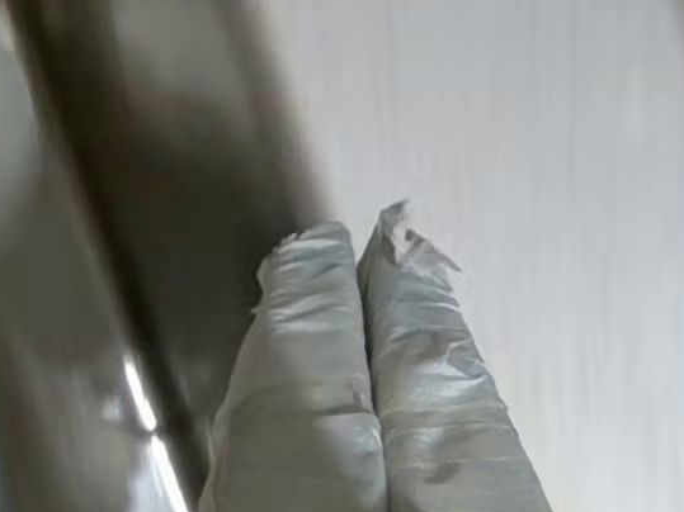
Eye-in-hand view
Under 58 centimeters from the camera, pixel (x=194, y=131)? Answer: Yes.
How far off is pixel (x=160, y=171) from pixel (x=279, y=181) in centimetres? Answer: 8.8 centimeters.
For pixel (x=309, y=113) and pixel (x=160, y=171), whose distance to the camera is larger? Answer: Pixel (x=160, y=171).
Check if pixel (x=36, y=17) is closer to camera than pixel (x=362, y=170). Answer: No.
I need the actual distance from pixel (x=194, y=131) to pixel (x=485, y=50), not the on-screen one. Report lengths in centimetres. Answer: 10.3 centimeters.
does the camera sit more than 30 centimeters from pixel (x=279, y=181) Answer: No.
In this image, is pixel (x=485, y=50) over 60 centimeters away from the camera? Answer: No.
